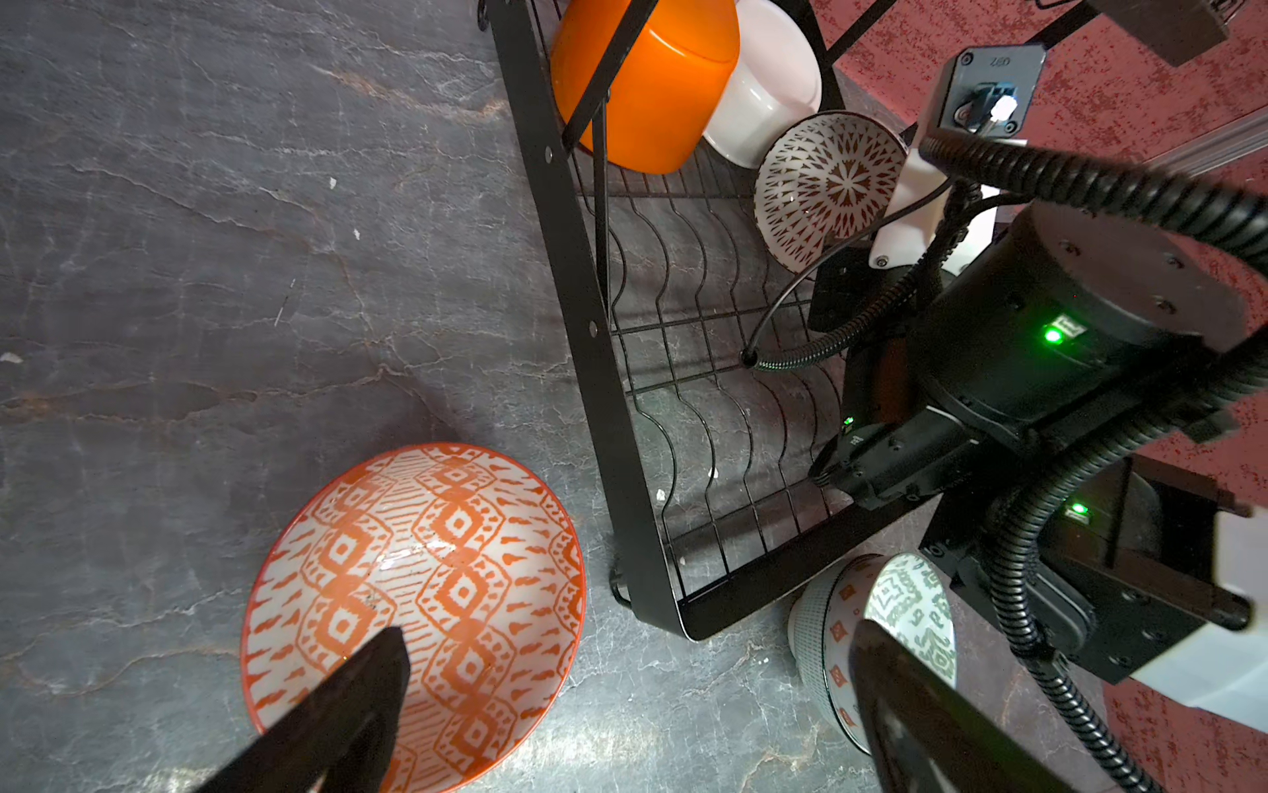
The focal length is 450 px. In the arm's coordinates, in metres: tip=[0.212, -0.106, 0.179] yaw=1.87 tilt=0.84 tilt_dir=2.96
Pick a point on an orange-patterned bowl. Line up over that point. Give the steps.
Orange-patterned bowl: at (424, 590)
Where the gripper would land: (488, 577)
Offset right in the image ≈ -0.027 m
Offset up in the image ≈ -0.004 m
Image right, in the arm's axes = (cos(yaw), sin(yaw)) = (cos(1.87), sin(1.87)) = (-0.295, 0.956)
Image up, in the arm's axes = (-sin(yaw), cos(yaw)) = (-0.956, -0.295)
Move = offset right * image right + offset up * image up = -0.027 * (-0.295, 0.956) + (-0.004) * (-0.956, -0.295) = (0.012, -0.025) m
New position = tip + move = (0.212, -0.106) + (0.012, -0.025) = (0.224, -0.131) m
Distance to move = sqrt(0.012^2 + (-0.025)^2) = 0.028 m
Lined up already (within 0.02 m)? 0.028 >= 0.02, so no
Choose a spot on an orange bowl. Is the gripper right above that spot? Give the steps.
Orange bowl: at (644, 83)
Where the gripper would land: (488, 577)
Offset right in the image ≈ 0.059 m
Offset up in the image ≈ 0.254 m
Image right, in the arm's axes = (cos(yaw), sin(yaw)) = (cos(1.87), sin(1.87)) = (-0.295, 0.956)
Image up, in the arm's axes = (-sin(yaw), cos(yaw)) = (-0.956, -0.295)
Move = offset right * image right + offset up * image up = 0.059 * (-0.295, 0.956) + 0.254 * (-0.956, -0.295) = (-0.260, -0.019) m
New position = tip + move = (0.212, -0.106) + (-0.260, -0.019) = (-0.048, -0.125) m
Distance to move = sqrt((-0.260)^2 + (-0.019)^2) = 0.261 m
Lined up (within 0.02 m)? 0.261 >= 0.02, so no
